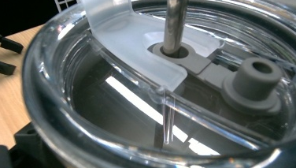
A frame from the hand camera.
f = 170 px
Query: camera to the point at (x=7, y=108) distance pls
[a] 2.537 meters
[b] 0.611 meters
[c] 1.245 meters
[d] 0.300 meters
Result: d
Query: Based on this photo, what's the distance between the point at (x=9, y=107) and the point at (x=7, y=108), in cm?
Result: 0.3 centimeters
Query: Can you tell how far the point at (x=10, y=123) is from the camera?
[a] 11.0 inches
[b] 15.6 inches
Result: a
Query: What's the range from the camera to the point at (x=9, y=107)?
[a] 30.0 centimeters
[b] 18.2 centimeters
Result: a
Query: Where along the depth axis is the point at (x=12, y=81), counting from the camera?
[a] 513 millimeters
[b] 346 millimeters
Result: b
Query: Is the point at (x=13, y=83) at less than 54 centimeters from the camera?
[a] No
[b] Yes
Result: b
